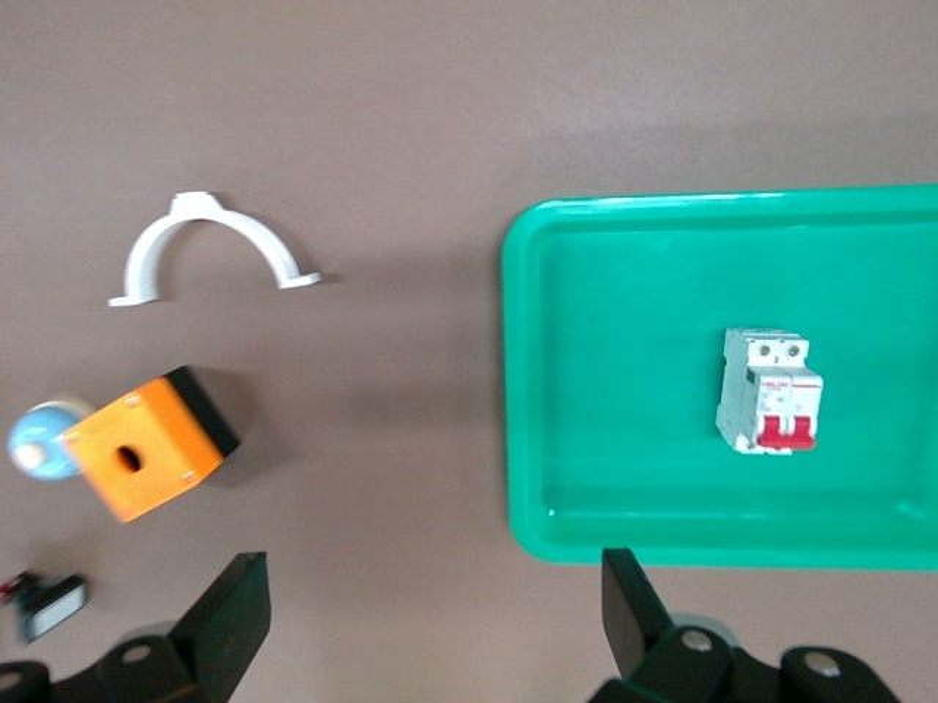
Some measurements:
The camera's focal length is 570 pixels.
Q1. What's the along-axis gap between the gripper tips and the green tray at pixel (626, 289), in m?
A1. Around 0.234 metres

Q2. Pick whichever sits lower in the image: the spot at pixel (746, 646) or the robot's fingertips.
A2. The spot at pixel (746, 646)

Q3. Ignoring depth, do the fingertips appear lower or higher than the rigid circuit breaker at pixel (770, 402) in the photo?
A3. Lower

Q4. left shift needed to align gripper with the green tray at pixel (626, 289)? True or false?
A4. False

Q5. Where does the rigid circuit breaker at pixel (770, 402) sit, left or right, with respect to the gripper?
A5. Right

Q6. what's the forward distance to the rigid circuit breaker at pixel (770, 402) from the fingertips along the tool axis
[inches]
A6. Around 6.8 inches

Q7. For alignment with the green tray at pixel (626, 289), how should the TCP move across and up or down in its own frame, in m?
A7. 0.119 metres right / 0.077 metres up

